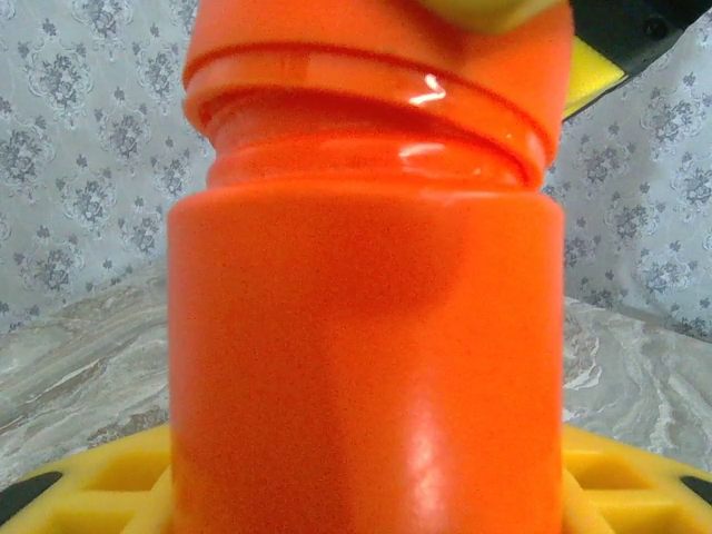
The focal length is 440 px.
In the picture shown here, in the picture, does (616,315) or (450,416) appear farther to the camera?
(616,315)

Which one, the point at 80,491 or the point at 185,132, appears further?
the point at 185,132

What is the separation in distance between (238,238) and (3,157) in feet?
1.656

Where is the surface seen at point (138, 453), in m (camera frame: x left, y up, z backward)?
(0.035, -0.029, -0.069)

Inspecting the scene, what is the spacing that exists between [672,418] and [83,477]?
493mm

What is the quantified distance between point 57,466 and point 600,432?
1.411 feet

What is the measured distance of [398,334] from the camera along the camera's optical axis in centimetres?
4.6

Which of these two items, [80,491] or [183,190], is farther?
[183,190]

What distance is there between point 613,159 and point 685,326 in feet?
0.834

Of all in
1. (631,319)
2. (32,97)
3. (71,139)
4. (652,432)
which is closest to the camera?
(652,432)

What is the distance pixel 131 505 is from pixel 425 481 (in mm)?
38

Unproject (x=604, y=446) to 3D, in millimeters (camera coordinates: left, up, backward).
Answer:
(-39, -29, -70)

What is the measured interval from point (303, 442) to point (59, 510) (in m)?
0.035

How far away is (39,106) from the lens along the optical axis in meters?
0.430

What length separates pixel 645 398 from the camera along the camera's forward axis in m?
0.428

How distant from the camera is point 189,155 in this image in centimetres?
60.2

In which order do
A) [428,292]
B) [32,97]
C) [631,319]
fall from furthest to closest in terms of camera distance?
1. [631,319]
2. [32,97]
3. [428,292]

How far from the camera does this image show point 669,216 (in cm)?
55.2

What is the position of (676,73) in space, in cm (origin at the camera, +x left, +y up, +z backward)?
(-36.0, 22.1, -49.2)

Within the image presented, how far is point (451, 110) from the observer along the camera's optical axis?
0.049 metres

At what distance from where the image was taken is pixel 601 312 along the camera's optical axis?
0.559m

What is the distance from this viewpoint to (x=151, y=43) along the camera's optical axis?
1.676 ft

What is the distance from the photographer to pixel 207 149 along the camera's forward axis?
62.7cm
